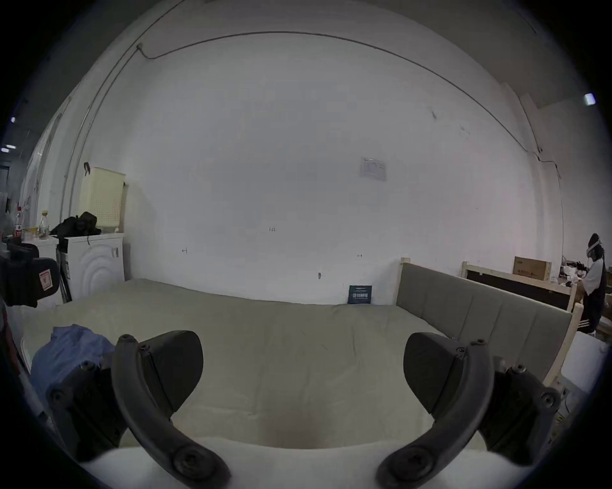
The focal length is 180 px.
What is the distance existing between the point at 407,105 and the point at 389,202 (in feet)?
3.422

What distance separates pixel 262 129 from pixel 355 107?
75.3 cm

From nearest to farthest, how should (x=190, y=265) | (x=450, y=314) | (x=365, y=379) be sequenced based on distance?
1. (x=365, y=379)
2. (x=450, y=314)
3. (x=190, y=265)

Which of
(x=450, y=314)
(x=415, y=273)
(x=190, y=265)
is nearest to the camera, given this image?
(x=450, y=314)

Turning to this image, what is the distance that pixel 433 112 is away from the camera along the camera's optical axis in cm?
120.1

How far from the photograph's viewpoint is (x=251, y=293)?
1154 millimetres

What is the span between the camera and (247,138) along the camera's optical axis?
1.087 metres

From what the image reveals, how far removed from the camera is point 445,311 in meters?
0.666

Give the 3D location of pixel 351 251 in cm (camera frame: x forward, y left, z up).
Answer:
(119.8, -30.5, -4.7)

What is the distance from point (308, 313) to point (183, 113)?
180.3 centimetres

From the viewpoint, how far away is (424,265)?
1265 millimetres

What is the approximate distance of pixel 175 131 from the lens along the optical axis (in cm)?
101.8

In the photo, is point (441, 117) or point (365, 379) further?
point (441, 117)

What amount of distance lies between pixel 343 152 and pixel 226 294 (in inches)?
49.79

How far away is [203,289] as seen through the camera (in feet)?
3.684

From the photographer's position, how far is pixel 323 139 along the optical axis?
1.134m

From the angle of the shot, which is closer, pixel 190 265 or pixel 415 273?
pixel 415 273

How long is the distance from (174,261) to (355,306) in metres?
1.310

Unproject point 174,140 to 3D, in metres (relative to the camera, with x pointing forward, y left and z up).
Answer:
(1.025, 1.043, 0.830)

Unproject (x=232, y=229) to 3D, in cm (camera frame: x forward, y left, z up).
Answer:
(112.1, 48.2, 10.2)

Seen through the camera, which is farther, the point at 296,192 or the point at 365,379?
the point at 296,192

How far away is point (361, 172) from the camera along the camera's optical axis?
1171 millimetres

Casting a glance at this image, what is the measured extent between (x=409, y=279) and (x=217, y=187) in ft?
4.634
